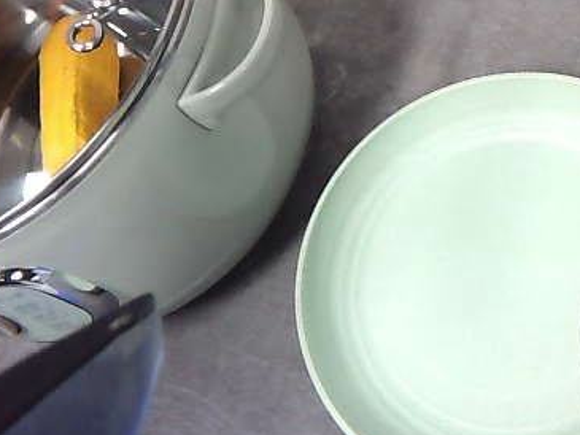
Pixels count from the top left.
> How far into the scene is the corn at (77,86), counting from the camera? Give it in millimeters.
390
> How far away from the viewer does the spot at (143,153) sit? Give it in millimeters.
313
> Find the distance between the spot at (280,386) and the camera. Give it in millimeters.
381
> Where along the depth axis is the spot at (293,199), counting from the camera? Give it in millimeters.
419
> Guess how far the spot at (418,100) is from the lens. Give it in millimeters.
367
> Depth estimate for the spot at (62,151), please. Give it in millimeters.
378
> How much distance separates the camera from the spot at (448,300)? Give it in millimeters.
346
> What's the 3D distance the spot at (293,199) to the corn at (77,86)? Give it in millimeters.
131
